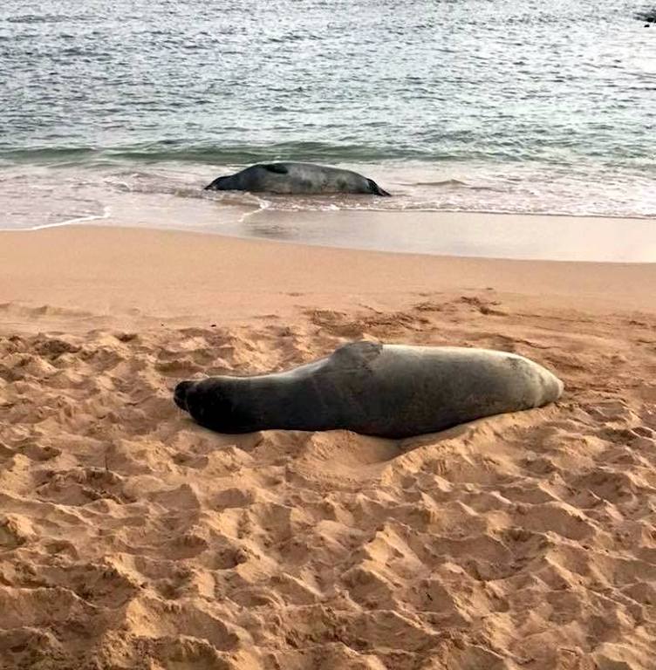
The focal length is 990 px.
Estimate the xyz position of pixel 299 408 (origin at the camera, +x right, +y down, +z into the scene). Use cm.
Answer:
(-14, 36, 491)

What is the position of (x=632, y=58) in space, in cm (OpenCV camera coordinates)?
(722, -656, 2353)

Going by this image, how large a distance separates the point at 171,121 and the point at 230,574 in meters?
13.7

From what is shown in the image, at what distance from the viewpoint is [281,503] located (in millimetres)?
4188

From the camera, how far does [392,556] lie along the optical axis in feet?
12.5

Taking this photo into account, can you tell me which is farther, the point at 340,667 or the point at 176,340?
the point at 176,340

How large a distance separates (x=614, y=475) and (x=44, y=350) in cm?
338

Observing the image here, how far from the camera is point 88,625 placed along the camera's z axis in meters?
3.27

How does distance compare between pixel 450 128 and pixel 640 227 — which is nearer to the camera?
pixel 640 227

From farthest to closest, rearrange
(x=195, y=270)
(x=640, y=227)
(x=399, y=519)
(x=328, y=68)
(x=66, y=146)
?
(x=328, y=68), (x=66, y=146), (x=640, y=227), (x=195, y=270), (x=399, y=519)

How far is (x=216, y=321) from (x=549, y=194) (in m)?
5.91

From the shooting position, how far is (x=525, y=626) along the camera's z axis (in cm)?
339

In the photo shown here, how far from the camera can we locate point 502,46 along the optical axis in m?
26.5

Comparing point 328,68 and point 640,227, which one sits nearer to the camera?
point 640,227

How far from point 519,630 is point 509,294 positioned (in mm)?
4339

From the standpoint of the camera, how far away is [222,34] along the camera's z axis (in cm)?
2877

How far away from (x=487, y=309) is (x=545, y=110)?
35.4 ft

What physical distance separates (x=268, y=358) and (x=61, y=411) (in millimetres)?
1308

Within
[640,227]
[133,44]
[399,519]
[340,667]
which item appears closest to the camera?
[340,667]

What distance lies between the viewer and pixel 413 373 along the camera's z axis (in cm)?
498

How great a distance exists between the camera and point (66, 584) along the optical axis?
3.53 m

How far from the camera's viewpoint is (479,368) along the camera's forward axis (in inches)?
202

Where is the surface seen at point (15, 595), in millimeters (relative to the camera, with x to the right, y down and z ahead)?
(-1074, 894, 3410)
